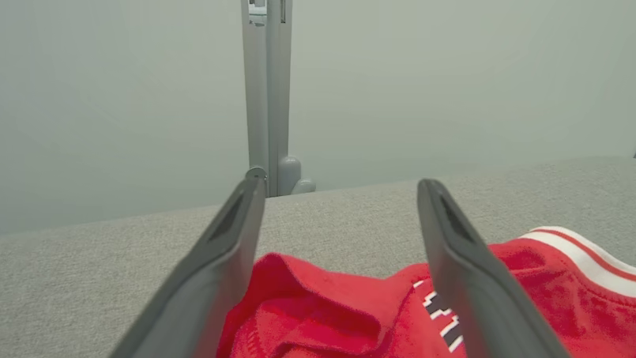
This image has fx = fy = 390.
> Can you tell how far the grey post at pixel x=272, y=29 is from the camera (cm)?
55.4 centimetres
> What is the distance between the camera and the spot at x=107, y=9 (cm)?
47.3 centimetres
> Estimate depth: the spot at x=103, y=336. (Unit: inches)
8.6 inches
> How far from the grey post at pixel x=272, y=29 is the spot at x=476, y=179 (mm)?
353 millimetres
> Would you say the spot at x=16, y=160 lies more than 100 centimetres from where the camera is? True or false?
False
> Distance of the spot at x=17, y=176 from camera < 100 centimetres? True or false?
True
